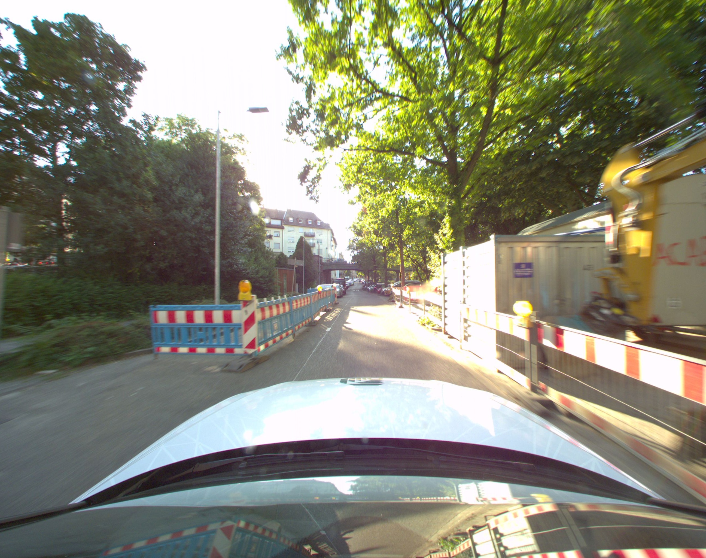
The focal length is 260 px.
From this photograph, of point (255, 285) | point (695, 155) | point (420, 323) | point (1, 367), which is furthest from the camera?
point (255, 285)

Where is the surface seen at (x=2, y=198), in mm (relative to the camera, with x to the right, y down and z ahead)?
(-12124, -2643, 9001)

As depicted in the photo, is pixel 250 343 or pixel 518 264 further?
pixel 250 343

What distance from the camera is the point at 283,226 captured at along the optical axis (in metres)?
70.8

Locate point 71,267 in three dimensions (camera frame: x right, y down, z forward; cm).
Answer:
(-996, -34, 919)

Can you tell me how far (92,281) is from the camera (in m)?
9.32

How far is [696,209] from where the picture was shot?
4.31m

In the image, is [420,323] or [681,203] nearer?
[681,203]

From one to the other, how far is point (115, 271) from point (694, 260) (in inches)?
682

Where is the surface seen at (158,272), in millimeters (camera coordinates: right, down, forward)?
(-9751, -254, 12908)

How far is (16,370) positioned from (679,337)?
1263cm

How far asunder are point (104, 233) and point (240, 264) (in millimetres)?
7021

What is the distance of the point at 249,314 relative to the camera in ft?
16.5

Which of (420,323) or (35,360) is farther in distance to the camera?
(420,323)

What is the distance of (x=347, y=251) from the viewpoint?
4269cm

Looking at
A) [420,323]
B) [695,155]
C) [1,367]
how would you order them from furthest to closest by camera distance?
[420,323] → [1,367] → [695,155]

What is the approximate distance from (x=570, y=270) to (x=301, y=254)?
111 feet

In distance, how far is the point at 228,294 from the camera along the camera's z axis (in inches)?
652

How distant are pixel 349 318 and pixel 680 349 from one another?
8602 millimetres

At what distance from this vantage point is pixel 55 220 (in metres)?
8.82

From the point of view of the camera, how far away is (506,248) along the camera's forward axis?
4.48 meters

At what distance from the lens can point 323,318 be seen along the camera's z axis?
10.7 m

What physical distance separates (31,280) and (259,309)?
7528 millimetres
